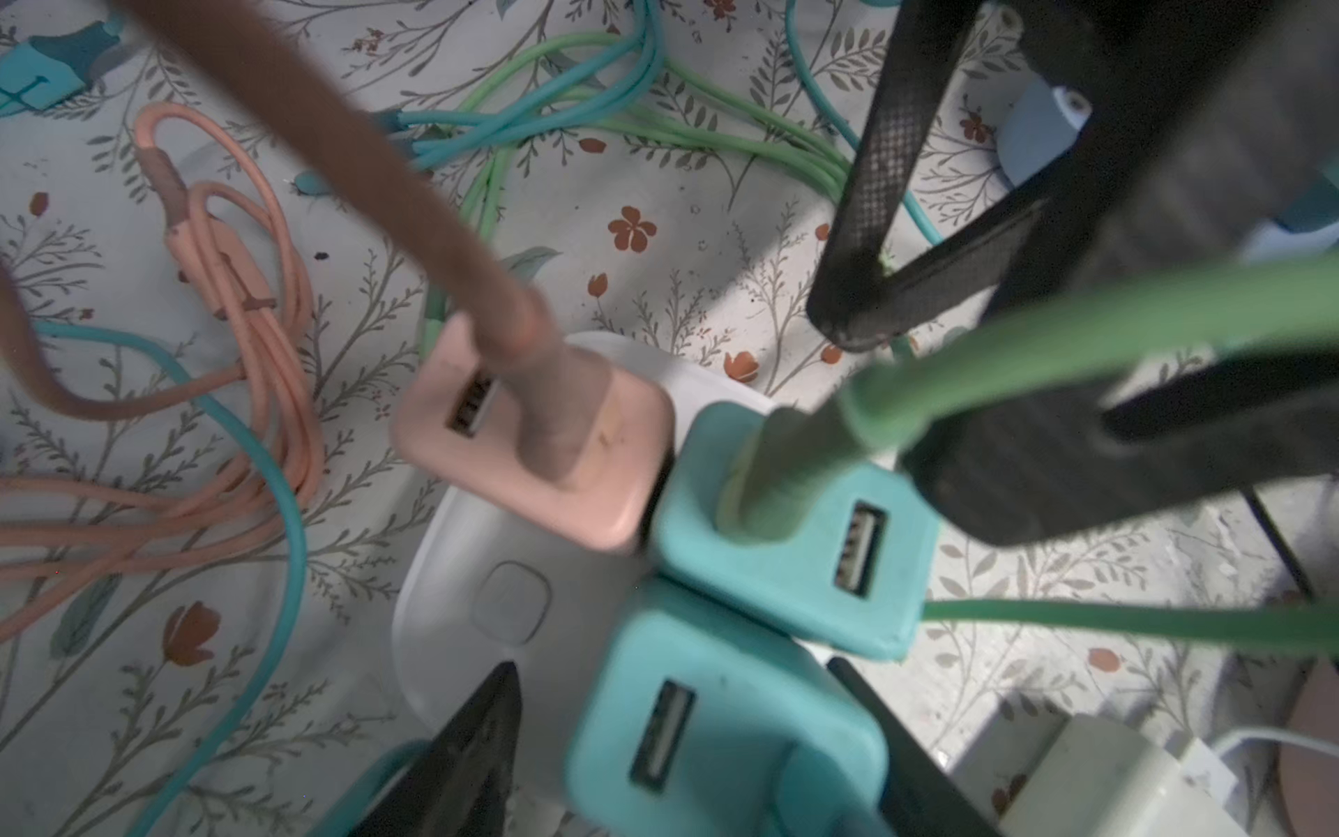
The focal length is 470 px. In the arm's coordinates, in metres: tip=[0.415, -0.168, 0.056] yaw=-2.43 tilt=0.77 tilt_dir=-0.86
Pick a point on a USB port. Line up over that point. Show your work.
USB port: at (662, 735)
Going straight down, the gripper lands at: (666, 689)
Gap right in the picture ≈ -0.001 m
Gap up in the picture ≈ 0.002 m
Picture right, in the arm's axes = (cos(yaw), sin(yaw)) = (cos(-2.43), sin(-2.43)) = (-0.757, -0.653)
Picture up, in the arm's axes = (-sin(yaw), cos(yaw)) = (0.653, -0.757)
Move = gap right × picture right + gap up × picture up = -0.001 × (-0.757, -0.653) + 0.002 × (0.653, -0.757) = (0.002, -0.001) m
Goal = tip + move = (0.415, -0.168) + (0.002, -0.001) = (0.417, -0.169) m
Length of the move = √(0.002² + (-0.001)²) = 0.002 m
Lined up already (within 0.02 m)? 0.002 < 0.02, so yes
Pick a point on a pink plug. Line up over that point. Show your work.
Pink plug: at (595, 499)
Going straight down, the gripper lands at: (666, 689)
Gap right in the picture ≈ -0.010 m
Gap up in the picture ≈ 0.031 m
Picture right, in the arm's axes = (cos(yaw), sin(yaw)) = (cos(-2.43), sin(-2.43)) = (-0.757, -0.653)
Picture up, in the arm's axes = (-sin(yaw), cos(yaw)) = (0.653, -0.757)
Move = gap right × picture right + gap up × picture up = -0.010 × (-0.757, -0.653) + 0.031 × (0.653, -0.757) = (0.028, -0.017) m
Goal = tip + move = (0.415, -0.168) + (0.028, -0.017) = (0.443, -0.185) m
Length of the move = √(0.028² + (-0.017)²) = 0.033 m
Lined up already (within 0.02 m)? 0.033 ≥ 0.02, so no
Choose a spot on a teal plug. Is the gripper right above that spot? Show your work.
Teal plug: at (724, 725)
Going straight down, the gripper lands at: (666, 689)
Gap right in the picture ≈ 0.008 m
Gap up in the picture ≈ 0.003 m
Picture right, in the arm's axes = (cos(yaw), sin(yaw)) = (cos(-2.43), sin(-2.43)) = (-0.757, -0.653)
Picture up, in the arm's axes = (-sin(yaw), cos(yaw)) = (0.653, -0.757)
Move = gap right × picture right + gap up × picture up = 0.008 × (-0.757, -0.653) + 0.003 × (0.653, -0.757) = (-0.004, -0.007) m
Goal = tip + move = (0.415, -0.168) + (-0.004, -0.007) = (0.411, -0.175) m
Length of the move = √((-0.004)² + (-0.007)²) = 0.008 m
Lined up (within 0.02 m)? 0.008 < 0.02, so yes
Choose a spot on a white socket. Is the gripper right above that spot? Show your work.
White socket: at (450, 550)
Going straight down, the gripper lands at: (666, 689)
Gap right in the picture ≈ -0.049 m
Gap up in the picture ≈ 0.026 m
Picture right, in the arm's axes = (cos(yaw), sin(yaw)) = (cos(-2.43), sin(-2.43)) = (-0.757, -0.653)
Picture up, in the arm's axes = (-sin(yaw), cos(yaw)) = (0.653, -0.757)
Move = gap right × picture right + gap up × picture up = -0.049 × (-0.757, -0.653) + 0.026 × (0.653, -0.757) = (0.054, 0.012) m
Goal = tip + move = (0.415, -0.168) + (0.054, 0.012) = (0.469, -0.156) m
Length of the move = √(0.054² + 0.012²) = 0.055 m
Lined up (within 0.02 m)? 0.055 ≥ 0.02, so no
